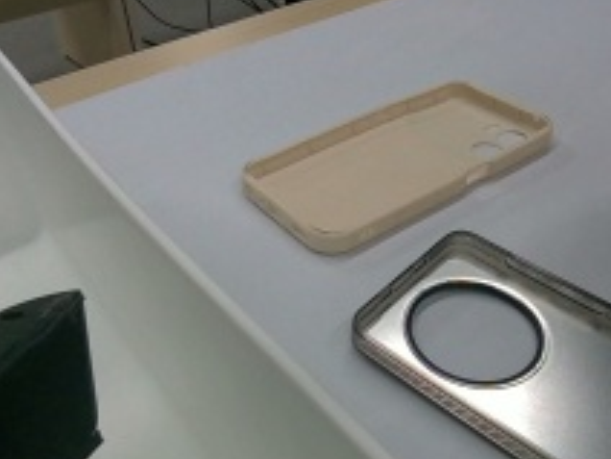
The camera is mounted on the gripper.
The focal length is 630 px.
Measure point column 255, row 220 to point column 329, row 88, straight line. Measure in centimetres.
approximately 14.8 centimeters
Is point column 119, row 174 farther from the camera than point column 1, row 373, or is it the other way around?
point column 119, row 174
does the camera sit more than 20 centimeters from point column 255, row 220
yes
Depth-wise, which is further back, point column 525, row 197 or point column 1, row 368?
point column 525, row 197
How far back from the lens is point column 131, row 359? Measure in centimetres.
approximately 23.8 centimeters
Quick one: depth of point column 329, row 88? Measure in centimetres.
approximately 42.6 centimeters
